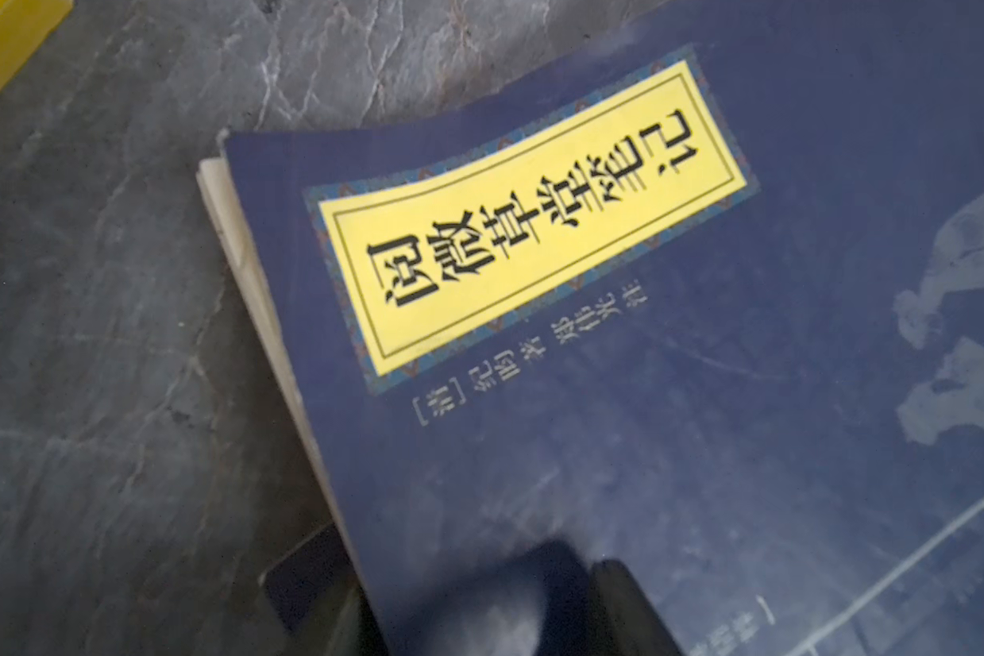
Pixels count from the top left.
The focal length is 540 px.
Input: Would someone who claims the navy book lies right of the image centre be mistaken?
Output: no
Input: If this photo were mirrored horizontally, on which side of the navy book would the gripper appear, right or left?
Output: right
